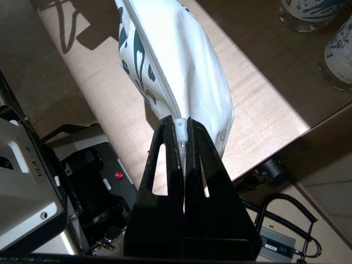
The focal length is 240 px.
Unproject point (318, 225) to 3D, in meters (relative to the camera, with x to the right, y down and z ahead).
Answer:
(0.551, 0.365, 0.950)

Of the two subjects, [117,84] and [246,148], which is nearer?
[246,148]

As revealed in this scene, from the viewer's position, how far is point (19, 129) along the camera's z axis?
16.29 inches

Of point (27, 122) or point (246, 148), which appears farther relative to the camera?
point (27, 122)

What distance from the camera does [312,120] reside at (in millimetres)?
286

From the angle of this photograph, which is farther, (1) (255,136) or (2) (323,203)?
(2) (323,203)

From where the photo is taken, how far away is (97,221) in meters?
0.82

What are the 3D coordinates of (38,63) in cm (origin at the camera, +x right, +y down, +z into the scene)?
(-79.5, -39.8, 131.6)

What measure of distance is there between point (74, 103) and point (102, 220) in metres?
0.67

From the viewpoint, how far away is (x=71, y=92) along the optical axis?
123.6cm

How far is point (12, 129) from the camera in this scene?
15.31 inches

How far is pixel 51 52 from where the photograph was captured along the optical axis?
133.1cm

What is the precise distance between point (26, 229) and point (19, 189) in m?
0.10

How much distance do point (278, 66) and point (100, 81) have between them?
23.4 centimetres

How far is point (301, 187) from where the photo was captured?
0.96 m

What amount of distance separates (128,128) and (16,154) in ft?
0.70

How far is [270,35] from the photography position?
320 mm
